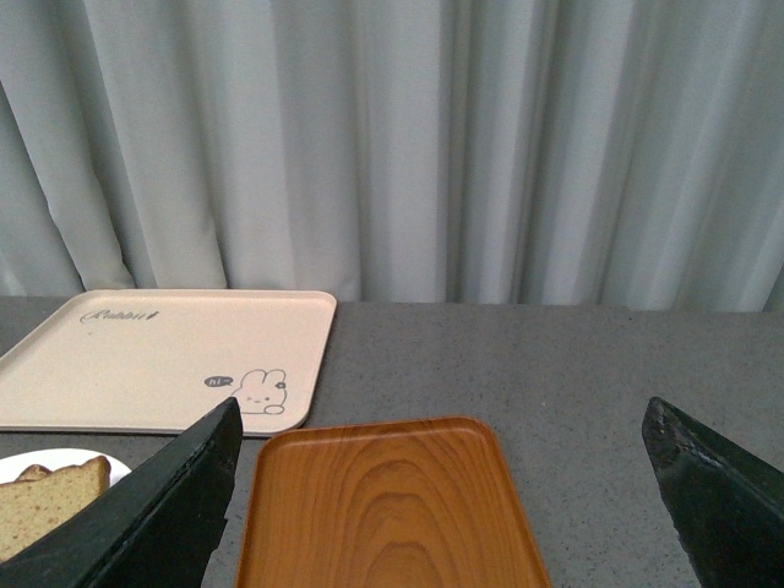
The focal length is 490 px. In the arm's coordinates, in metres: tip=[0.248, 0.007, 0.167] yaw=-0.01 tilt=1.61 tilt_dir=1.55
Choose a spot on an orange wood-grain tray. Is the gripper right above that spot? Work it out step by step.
Orange wood-grain tray: at (409, 502)
Going straight down, the gripper lands: below the image
Error right in the image ~ -0.001 m
Error up in the image ~ 0.199 m
Image right, in the arm's axes = (cos(yaw), sin(yaw)) = (cos(-0.01), sin(-0.01)) = (1.000, -0.010)
Image up, in the arm's axes = (-sin(yaw), cos(yaw)) = (0.010, 1.000)
Move = error right * image right + error up * image up = -0.001 * (1.000, -0.010) + 0.199 * (0.010, 1.000) = (0.001, 0.199) m
New position = tip + move = (0.248, 0.007) + (0.001, 0.199) = (0.249, 0.206) m
Distance to move = sqrt(0.001**2 + 0.199**2) = 0.199 m
Lined up (within 0.02 m)? 0.199 >= 0.02, so no
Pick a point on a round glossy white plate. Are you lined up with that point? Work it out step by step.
Round glossy white plate: at (50, 458)
Going straight down, the gripper lands: below the image
Error right in the image ~ -0.306 m
Error up in the image ~ 0.225 m
Image right, in the arm's axes = (cos(yaw), sin(yaw)) = (cos(-0.01), sin(-0.01)) = (1.000, -0.010)
Image up, in the arm's axes = (-sin(yaw), cos(yaw)) = (0.010, 1.000)
Move = error right * image right + error up * image up = -0.306 * (1.000, -0.010) + 0.225 * (0.010, 1.000) = (-0.304, 0.228) m
New position = tip + move = (0.248, 0.007) + (-0.304, 0.228) = (-0.056, 0.235) m
Distance to move = sqrt((-0.304)**2 + 0.228**2) = 0.380 m
Lined up (within 0.02 m)? 0.380 >= 0.02, so no
